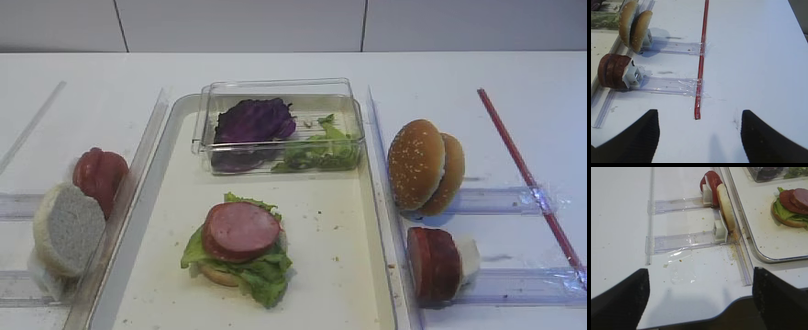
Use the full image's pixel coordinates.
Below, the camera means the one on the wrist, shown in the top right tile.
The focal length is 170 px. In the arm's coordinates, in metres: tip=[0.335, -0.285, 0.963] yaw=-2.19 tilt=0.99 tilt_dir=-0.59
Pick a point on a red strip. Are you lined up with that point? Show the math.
Red strip: at (702, 57)
Going straight down, the gripper lands at: (703, 160)
Offset right in the image ~ 0.000 m
Offset up in the image ~ 0.215 m
Image right, in the arm's axes = (cos(yaw), sin(yaw)) = (cos(-2.19), sin(-2.19)) = (-0.580, -0.814)
Image up, in the arm's axes = (-sin(yaw), cos(yaw)) = (0.814, -0.580)
Move = offset right * image right + offset up * image up = 0.000 * (-0.580, -0.814) + 0.215 * (0.814, -0.580) = (0.175, -0.125) m
Goal = tip + move = (0.335, -0.285) + (0.175, -0.125) = (0.510, -0.410) m
Length of the move = sqrt(0.175**2 + (-0.125)**2) = 0.215 m
Lined up (within 0.02 m)? 0.215 >= 0.02, so no
